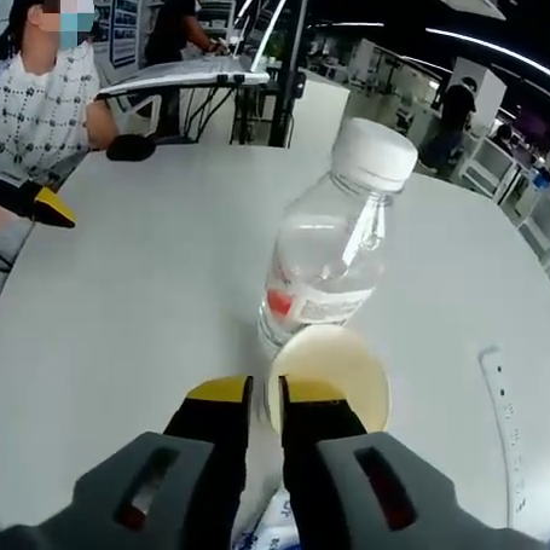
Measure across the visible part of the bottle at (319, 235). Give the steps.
True size ≈ 5.0 cm
Edge pixels: (283, 224), (382, 255)
Apparent size = √((382 - 283)² + (255 - 224)²) = 104 px
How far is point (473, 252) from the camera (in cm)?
35.5
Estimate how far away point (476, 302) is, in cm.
27.4
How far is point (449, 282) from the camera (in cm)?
29.1
